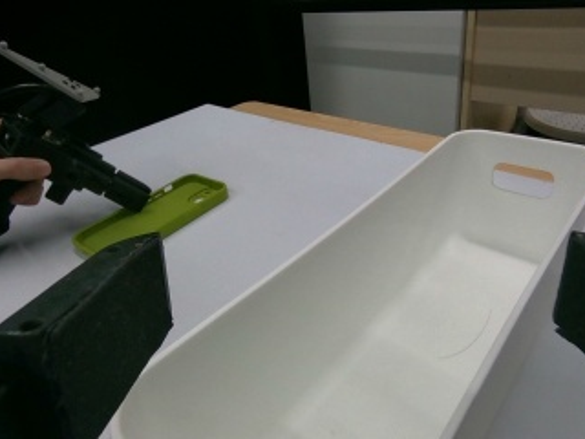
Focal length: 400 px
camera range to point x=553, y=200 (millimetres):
260
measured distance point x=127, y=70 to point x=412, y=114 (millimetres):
1050
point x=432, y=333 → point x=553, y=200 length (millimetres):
126
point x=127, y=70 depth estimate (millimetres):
1250
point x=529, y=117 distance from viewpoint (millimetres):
1750
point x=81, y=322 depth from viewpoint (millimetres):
63
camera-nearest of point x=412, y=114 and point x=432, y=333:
point x=432, y=333
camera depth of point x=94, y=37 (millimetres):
1160
